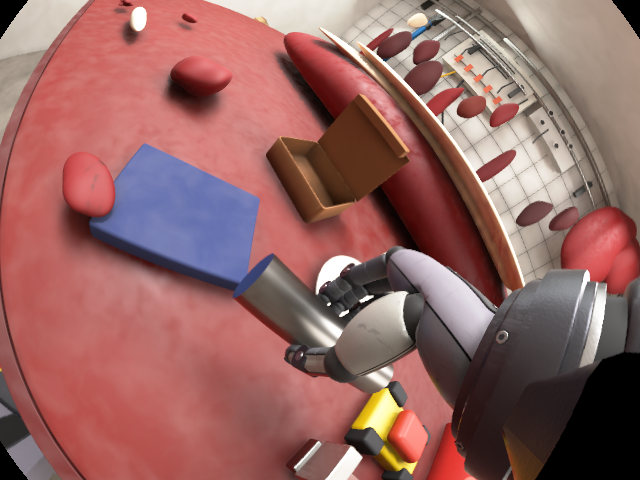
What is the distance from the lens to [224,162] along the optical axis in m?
0.321

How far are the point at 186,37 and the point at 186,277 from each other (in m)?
0.745

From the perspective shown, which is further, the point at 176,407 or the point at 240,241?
the point at 240,241

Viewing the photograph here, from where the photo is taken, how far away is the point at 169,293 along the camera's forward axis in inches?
7.47

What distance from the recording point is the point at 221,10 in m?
0.791

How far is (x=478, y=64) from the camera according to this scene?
162.4cm

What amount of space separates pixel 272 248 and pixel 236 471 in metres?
0.285

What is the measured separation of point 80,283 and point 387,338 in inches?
9.88

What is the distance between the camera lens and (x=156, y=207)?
0.625 ft

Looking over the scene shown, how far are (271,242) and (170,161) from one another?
0.577ft

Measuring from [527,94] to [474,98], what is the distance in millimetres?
819

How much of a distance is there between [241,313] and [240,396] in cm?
9.3

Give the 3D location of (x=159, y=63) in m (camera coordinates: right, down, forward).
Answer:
(-0.352, -0.387, 0.302)

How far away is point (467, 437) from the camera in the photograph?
0.098 feet

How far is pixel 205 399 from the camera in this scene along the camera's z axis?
16.1 cm

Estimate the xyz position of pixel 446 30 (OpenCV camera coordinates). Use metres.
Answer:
(1.641, -2.718, 1.718)

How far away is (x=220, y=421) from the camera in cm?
15.7

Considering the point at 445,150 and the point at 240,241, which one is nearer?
the point at 240,241

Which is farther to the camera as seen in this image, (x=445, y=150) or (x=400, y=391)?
(x=445, y=150)

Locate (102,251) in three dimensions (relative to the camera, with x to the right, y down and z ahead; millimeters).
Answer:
(-215, 11, 152)

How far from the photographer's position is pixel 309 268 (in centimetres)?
34.2

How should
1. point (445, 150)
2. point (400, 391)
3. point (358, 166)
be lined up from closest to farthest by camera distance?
point (400, 391) < point (358, 166) < point (445, 150)

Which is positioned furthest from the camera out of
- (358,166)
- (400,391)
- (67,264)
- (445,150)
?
(445,150)
